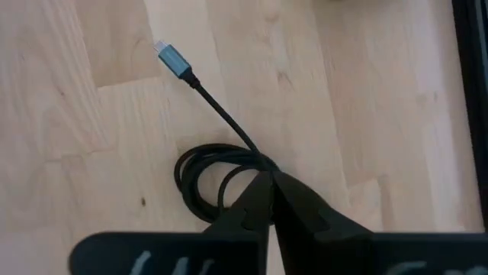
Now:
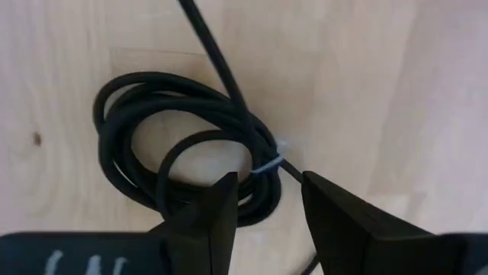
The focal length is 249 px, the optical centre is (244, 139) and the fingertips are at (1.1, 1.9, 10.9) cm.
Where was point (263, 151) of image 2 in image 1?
[271, 169]
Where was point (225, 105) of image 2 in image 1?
[243, 152]
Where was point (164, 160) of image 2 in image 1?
[217, 193]
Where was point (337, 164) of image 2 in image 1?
[319, 168]
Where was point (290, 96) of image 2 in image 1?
[277, 137]
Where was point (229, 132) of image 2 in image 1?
[247, 165]
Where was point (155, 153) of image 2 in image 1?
[210, 193]
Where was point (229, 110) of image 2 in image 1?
[246, 152]
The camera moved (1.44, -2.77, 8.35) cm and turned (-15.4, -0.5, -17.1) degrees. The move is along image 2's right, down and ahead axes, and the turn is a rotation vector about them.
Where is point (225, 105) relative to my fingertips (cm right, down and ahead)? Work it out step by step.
Match in image 1: (243, 152)
Lens distortion: small
Corrected for the turn = (243, 152) rotated by (15.4, 0.5, 17.1) degrees = (251, 85)
Shift in x = 251 - 225 = 26 px
Pixels from centre = 251 - 244 = 7 px
Depth = (focal length · move right - pixels from centre · move ahead) / shift = (249 · 1.44 - 7 · 8.35) / 26 = (358.56 - 58.45) / 26 = 300.11 / 26 = 11.5 cm
Right of the camera = (x - centre x) · depth / focal length = (225 - 244) · 11.5 / 249 = -0.9 cm
Down from the camera = (y - centre y) · depth / focal length = (105 - 139) · 11.5 / 249 = -1.6 cm
Offset = (right, down, depth) - fingertips = (-0.9, -1.6, 11.5) - (1.1, 1.9, 10.9) = (-2.0, -3.5, 0.6) cm
If I closed now, would that point be between the fingertips? no
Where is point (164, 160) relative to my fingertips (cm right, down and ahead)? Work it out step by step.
Match in image 1: (217, 193)
Lens distortion: small
Corrected for the turn = (217, 193) rotated by (15.4, 0.5, 17.1) degrees = (215, 116)
Shift in x = 215 - 164 = 51 px
Pixels from centre = 215 - 244 = -29 px
Depth = (focal length · move right - pixels from centre · move ahead) / shift = (249 · 1.44 - (-29) · 8.35) / 51 = (358.56 - (-242.15)) / 51 = 600.71 / 51 = 11.8 cm
Right of the camera = (x - centre x) · depth / focal length = (164 - 244) · 11.8 / 249 = -3.8 cm
Down from the camera = (y - centre y) · depth / focal length = (160 - 139) · 11.8 / 249 = 1.0 cm
Offset = (right, down, depth) - fingertips = (-3.8, 1.0, 11.8) - (1.1, 1.9, 10.9) = (-4.9, -0.9, 0.9) cm
If I closed now, would that point be between the fingertips? maybe
